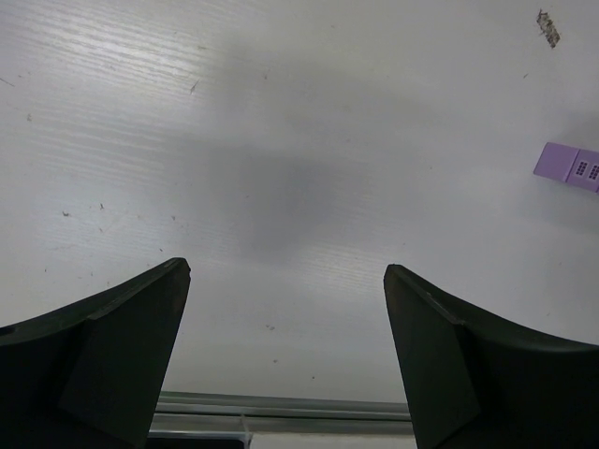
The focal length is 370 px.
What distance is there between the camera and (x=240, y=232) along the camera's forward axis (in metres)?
0.298

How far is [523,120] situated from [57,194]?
0.375 meters

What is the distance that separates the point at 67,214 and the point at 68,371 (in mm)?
233

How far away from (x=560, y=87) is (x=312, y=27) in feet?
0.720

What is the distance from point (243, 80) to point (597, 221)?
14.67 inches

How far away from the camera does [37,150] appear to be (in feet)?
0.813

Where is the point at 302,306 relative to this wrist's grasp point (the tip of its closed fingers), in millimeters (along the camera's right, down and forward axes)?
(9, 55, 186)

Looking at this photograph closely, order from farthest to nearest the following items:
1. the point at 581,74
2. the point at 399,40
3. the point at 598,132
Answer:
1. the point at 598,132
2. the point at 581,74
3. the point at 399,40

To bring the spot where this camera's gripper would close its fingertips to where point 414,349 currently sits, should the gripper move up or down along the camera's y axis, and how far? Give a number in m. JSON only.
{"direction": "down", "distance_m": 0.021}

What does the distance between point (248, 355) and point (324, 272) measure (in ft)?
0.354

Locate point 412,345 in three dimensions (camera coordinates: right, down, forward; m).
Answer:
(0.035, 0.037, 0.115)

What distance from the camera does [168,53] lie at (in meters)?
0.243

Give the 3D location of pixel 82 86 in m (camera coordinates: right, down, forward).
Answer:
(-0.143, -0.093, 0.240)

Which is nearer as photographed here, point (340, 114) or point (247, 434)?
point (340, 114)

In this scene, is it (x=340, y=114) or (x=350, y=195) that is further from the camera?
(x=350, y=195)

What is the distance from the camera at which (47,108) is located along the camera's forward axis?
0.240m

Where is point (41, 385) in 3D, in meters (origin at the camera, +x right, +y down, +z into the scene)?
(-0.046, 0.028, 0.065)

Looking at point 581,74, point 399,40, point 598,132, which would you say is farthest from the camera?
point 598,132

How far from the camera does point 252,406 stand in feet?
1.215

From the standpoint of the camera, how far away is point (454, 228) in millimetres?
338

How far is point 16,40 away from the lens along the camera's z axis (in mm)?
224

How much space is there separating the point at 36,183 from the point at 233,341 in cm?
20.0

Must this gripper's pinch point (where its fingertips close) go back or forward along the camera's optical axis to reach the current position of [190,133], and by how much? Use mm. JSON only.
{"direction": "forward", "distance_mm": 114}

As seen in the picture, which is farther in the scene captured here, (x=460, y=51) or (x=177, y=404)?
(x=177, y=404)

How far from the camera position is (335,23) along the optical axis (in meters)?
0.256

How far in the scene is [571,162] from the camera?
30.7 cm

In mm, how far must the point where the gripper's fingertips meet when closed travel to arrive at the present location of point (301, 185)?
153
